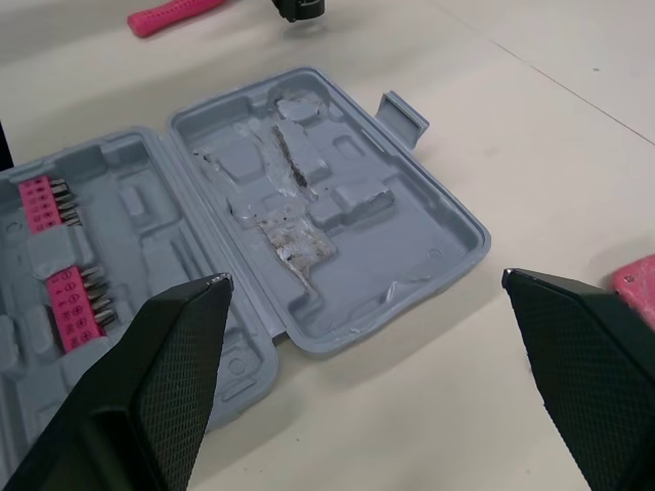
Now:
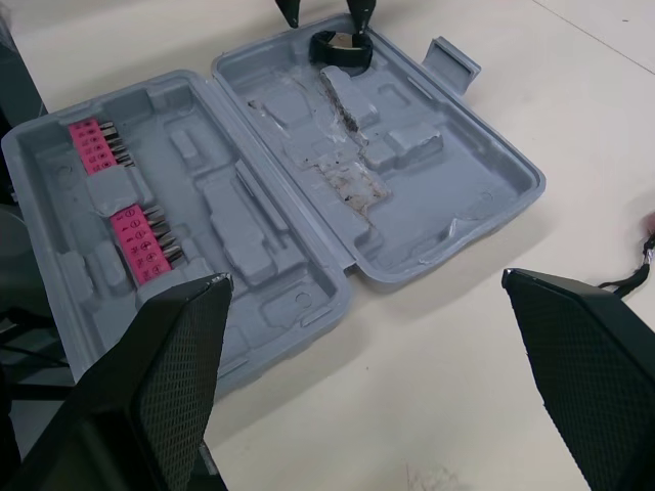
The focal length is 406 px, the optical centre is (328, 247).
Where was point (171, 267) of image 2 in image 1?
[101, 333]
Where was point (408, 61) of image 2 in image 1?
[363, 114]
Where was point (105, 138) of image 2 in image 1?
[54, 196]
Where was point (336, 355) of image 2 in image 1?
[263, 428]
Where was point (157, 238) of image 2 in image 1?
[90, 302]
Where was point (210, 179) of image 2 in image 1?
[156, 236]
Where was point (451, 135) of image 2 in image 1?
[404, 188]
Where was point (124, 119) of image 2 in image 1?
[78, 174]
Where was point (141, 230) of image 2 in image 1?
[75, 294]
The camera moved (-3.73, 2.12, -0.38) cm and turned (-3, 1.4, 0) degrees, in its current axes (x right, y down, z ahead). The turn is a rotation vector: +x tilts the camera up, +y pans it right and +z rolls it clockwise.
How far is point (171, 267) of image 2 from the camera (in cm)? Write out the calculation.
Same point in image 1: (101, 333)
Lens distortion: small
Without the rotation = (101, 333) rotated by (3, -1.4, 0) degrees = (90, 312)
Parallax in x = 90 − 171 = -81 px
Pixels from centre = 90 − 328 = -238 px
Depth = (focal length × move right − pixels from centre × move ahead) / parallax = (406 × (-3.73) − (-238) × (-0.38)) / (-81) = (-1514.38 − 90.44) / (-81) = -1604.82 / (-81) = 19.8 cm
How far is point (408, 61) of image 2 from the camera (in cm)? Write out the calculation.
Same point in image 1: (363, 114)
Lens distortion: small
Without the rotation = (363, 114) rotated by (3, -1.4, 0) degrees = (354, 90)
Parallax in x = 354 − 408 = -54 px
Pixels from centre = 354 − 328 = 26 px
Depth = (focal length × move right − pixels from centre × move ahead) / parallax = (406 × (-3.73) − 26 × (-0.38)) / (-54) = (-1514.38 − (-9.88)) / (-54) = -1504.5 / (-54) = 27.9 cm
